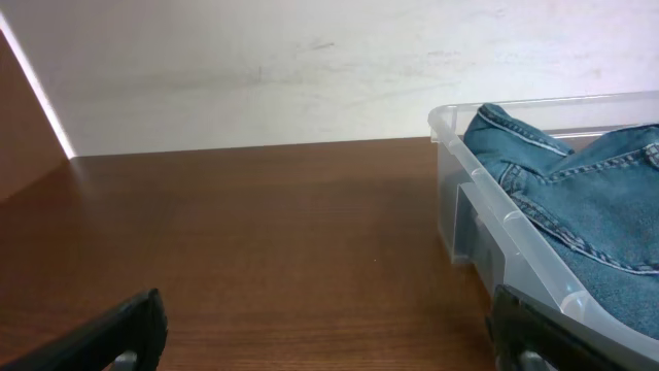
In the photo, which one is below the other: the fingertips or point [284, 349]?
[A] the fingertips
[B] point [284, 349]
[B]

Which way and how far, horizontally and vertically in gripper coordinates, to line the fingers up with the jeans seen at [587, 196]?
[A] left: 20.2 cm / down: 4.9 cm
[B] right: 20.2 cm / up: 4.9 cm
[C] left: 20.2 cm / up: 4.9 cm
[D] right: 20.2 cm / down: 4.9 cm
[D]

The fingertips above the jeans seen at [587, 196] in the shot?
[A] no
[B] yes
[A]

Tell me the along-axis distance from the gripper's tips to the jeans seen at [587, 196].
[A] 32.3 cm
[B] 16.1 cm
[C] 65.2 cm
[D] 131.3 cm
[B]

